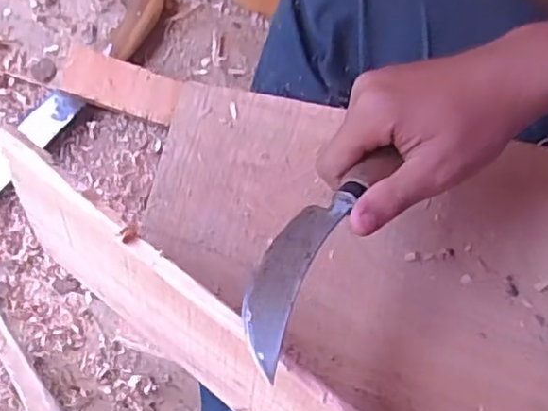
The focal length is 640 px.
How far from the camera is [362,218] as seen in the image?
1.057 feet

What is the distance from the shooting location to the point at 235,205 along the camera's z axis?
1.477ft

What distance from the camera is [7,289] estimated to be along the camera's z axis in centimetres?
59.2

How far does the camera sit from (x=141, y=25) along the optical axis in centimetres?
65.3

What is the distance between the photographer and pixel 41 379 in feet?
1.873

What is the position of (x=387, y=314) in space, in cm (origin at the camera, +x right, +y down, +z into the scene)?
(7.4, 7.2, 41.8)

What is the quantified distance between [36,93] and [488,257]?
469 mm

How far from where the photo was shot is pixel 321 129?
0.460 metres

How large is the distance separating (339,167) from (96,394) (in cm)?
36.1

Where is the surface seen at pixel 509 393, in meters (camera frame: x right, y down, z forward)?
(0.146, 0.118, 0.395)

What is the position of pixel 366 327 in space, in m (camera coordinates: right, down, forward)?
(0.060, 0.081, 0.416)

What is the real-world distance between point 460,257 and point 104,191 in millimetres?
362

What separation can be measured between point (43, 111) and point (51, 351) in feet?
0.775

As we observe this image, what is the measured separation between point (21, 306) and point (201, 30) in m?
0.332

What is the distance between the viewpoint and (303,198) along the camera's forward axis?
446 millimetres

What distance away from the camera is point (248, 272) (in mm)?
432

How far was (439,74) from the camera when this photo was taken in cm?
34.3
